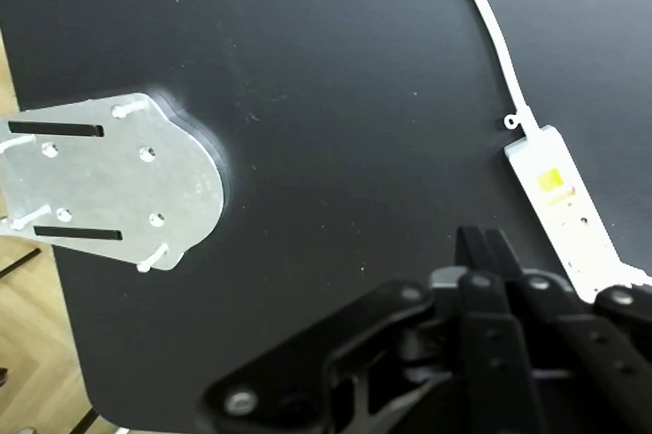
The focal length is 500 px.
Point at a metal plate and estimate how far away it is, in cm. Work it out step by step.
Pixel: (106, 176)
Edge pixels: (77, 102), (97, 255)
Apparent size = √((97 − 77)² + (255 − 102)²) = 154 px
Physical size ≈ 16.8 cm
Depth = focal length × physical size / apparent size = 500 × 16.8 / 154 = 54.5 cm
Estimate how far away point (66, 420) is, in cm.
166.7
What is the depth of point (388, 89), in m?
0.48
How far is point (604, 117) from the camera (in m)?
0.48
